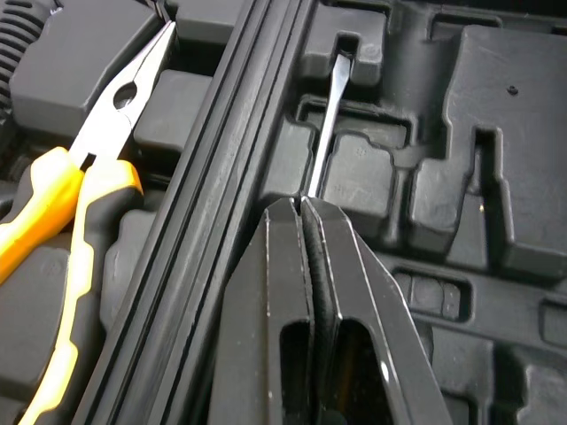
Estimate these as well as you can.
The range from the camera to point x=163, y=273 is 0.085 meters.
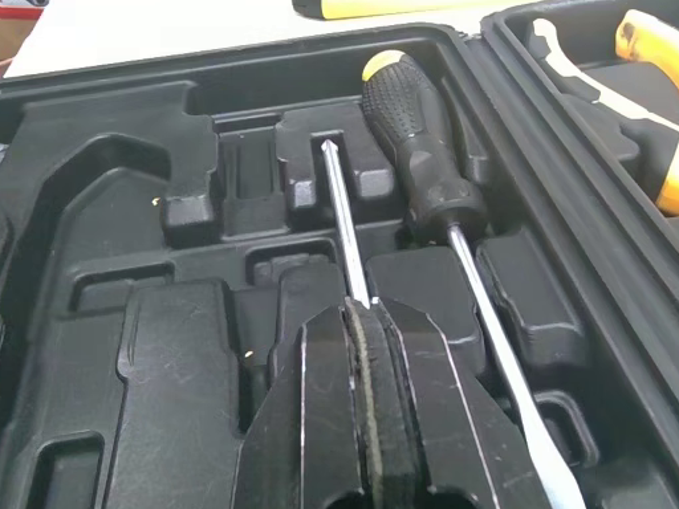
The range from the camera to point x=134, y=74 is 0.189 meters.
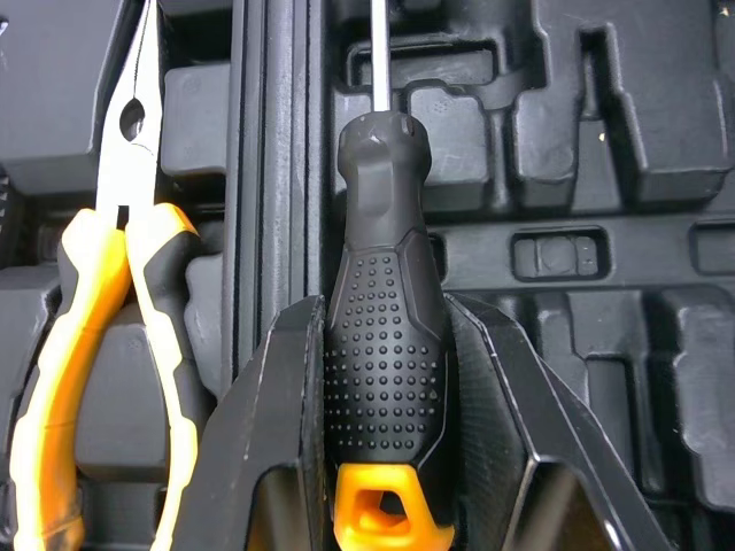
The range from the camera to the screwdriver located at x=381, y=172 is 0.089 meters.
